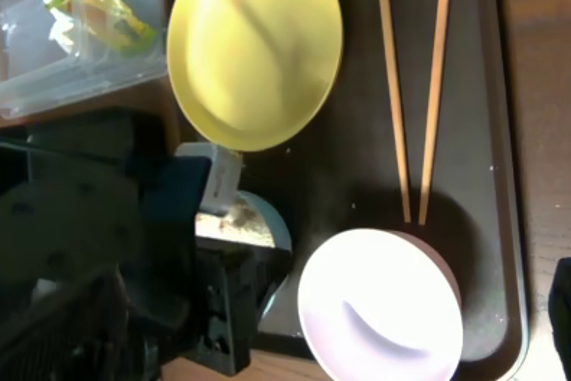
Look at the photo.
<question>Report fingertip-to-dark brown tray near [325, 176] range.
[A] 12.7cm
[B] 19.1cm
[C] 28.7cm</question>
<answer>[C]</answer>
